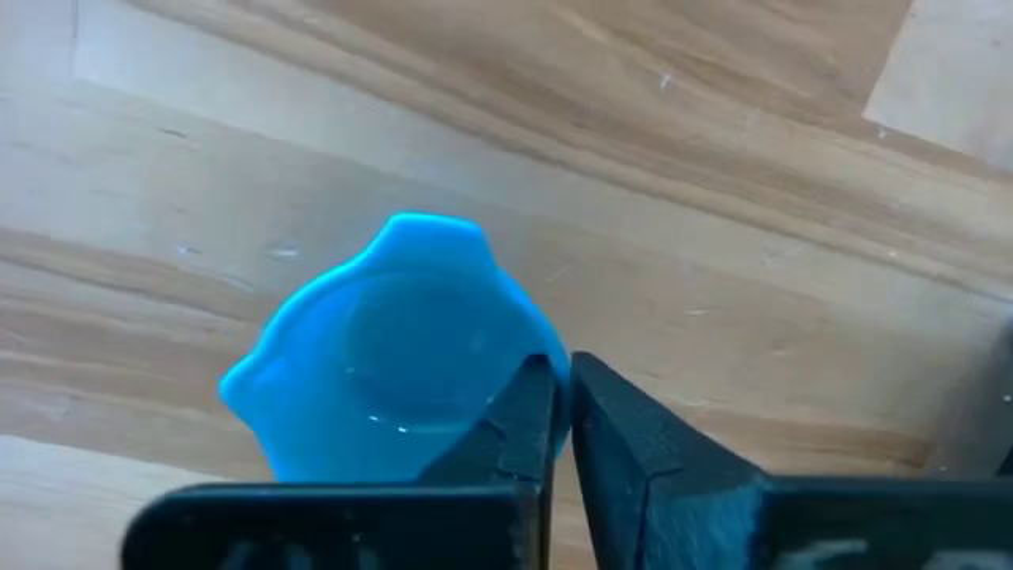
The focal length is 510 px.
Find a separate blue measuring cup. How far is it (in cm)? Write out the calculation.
Pixel: (399, 341)
Endpoints: (266, 455), (516, 285)
Size in the image = √((516 - 266)² + (455 - 285)²) = 302 px
Actual size ≈ 6.6 cm
Depth = focal length × actual size / size in the image = 510 × 6.6 / 302 = 11.1 cm
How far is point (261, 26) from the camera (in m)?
0.107
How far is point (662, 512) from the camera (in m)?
0.056
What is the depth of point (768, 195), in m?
0.127
